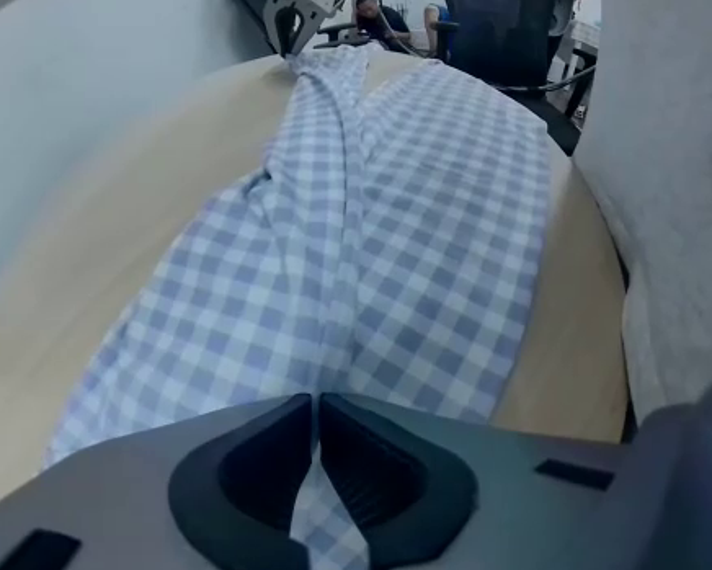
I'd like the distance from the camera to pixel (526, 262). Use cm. Around 14 centimetres.
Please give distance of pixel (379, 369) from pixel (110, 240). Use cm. My estimate is 29 centimetres.
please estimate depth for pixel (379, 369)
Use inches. 4 inches.
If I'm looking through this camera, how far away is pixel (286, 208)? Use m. Roughly 0.14 metres from the viewpoint.
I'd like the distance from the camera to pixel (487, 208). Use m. 0.16 metres from the camera.
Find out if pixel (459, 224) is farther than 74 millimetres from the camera Yes.
